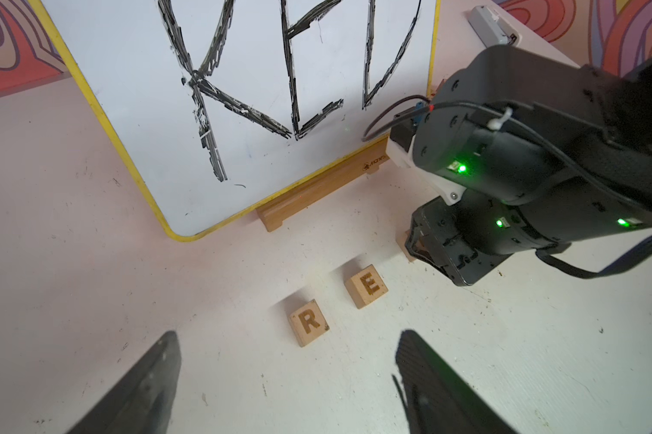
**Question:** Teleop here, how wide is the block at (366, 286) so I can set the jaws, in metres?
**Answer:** Roughly 0.038 metres

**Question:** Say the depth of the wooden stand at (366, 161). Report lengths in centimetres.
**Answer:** Roughly 34.9 centimetres

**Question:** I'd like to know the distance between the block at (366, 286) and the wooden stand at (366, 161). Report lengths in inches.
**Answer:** Roughly 5.3 inches

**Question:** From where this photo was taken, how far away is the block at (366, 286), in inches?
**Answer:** Roughly 12.3 inches

